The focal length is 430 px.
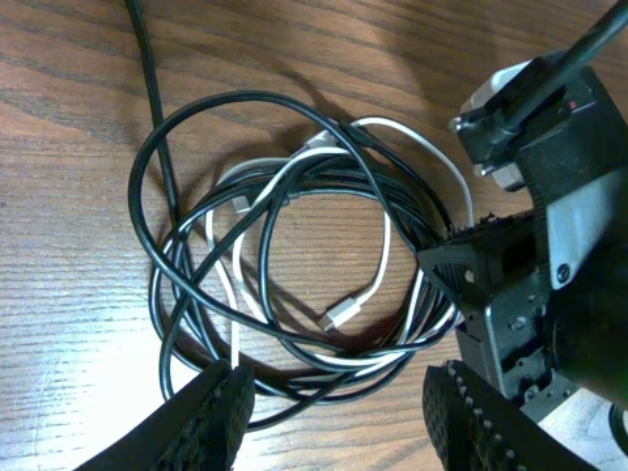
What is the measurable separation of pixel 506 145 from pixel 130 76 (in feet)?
0.518

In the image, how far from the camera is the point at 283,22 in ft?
0.683

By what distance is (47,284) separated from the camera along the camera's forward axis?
0.189m

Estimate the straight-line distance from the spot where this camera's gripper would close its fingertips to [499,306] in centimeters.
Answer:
7.4

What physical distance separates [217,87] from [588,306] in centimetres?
17.8

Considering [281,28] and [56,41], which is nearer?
[56,41]

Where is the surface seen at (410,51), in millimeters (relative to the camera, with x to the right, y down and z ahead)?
(54, -103, 235)

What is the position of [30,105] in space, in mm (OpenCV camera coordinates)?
(-114, -53, 178)

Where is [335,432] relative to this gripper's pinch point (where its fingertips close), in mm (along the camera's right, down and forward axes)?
(8, 85, 160)

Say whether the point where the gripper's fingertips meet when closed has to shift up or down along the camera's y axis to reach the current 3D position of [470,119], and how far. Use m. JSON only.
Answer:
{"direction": "up", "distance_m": 0.075}

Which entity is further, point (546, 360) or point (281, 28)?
point (281, 28)

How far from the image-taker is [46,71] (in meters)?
0.178

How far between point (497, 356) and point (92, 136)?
185 millimetres

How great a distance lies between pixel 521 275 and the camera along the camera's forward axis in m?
0.146

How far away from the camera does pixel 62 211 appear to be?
187 mm

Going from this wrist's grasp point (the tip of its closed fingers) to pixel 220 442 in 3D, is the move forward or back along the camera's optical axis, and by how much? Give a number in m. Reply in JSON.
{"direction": "back", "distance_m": 0.033}

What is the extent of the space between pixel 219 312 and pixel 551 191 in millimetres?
145

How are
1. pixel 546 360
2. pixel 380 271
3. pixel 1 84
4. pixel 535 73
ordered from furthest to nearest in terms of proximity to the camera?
pixel 380 271 > pixel 1 84 > pixel 546 360 > pixel 535 73

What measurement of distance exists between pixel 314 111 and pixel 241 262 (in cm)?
8.4

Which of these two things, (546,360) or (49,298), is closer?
(546,360)

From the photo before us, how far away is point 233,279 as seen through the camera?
220mm

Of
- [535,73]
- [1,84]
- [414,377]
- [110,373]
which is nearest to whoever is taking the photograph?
[535,73]

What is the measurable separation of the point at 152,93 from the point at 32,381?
13.7 centimetres

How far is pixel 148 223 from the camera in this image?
0.200 meters

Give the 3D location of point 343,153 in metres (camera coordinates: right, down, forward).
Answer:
(0.016, -0.043, 0.222)

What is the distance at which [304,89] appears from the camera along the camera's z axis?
217mm

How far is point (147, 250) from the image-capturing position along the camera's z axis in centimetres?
18.4
